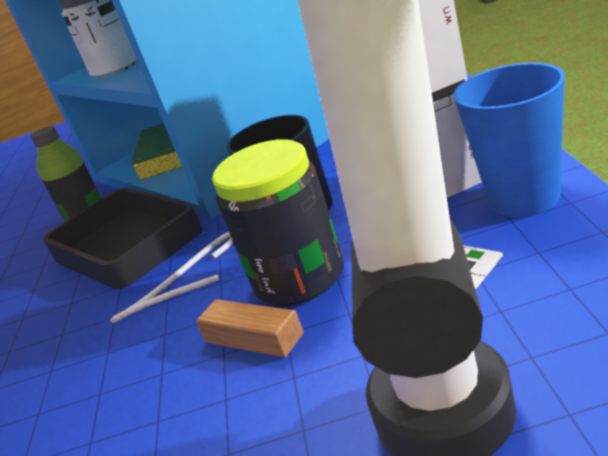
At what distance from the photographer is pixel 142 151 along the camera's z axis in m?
0.893

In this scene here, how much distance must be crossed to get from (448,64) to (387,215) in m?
0.319

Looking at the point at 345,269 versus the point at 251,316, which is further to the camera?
the point at 345,269

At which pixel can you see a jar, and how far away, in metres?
(278, 221), 0.535 metres

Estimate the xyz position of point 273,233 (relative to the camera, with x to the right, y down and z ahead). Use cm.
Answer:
(-2.5, 0.4, 54.0)

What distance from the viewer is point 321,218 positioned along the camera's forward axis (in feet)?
1.838

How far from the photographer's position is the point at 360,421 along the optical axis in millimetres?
451

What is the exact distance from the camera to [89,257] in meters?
0.702

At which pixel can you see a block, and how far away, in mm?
(251,327), 530 mm

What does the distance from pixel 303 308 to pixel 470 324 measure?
0.245 m

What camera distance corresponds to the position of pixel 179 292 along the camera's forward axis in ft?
2.127

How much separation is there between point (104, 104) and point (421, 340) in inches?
28.62

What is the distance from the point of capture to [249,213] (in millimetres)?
532

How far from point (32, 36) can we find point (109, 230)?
0.279 metres

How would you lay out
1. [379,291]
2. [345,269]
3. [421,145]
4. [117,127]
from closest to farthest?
[421,145]
[379,291]
[345,269]
[117,127]

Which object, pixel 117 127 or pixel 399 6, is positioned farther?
pixel 117 127

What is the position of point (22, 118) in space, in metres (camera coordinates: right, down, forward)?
(-1.262, -0.491, 3.022)

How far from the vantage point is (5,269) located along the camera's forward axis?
81.5cm

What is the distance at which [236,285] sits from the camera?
25.04 inches
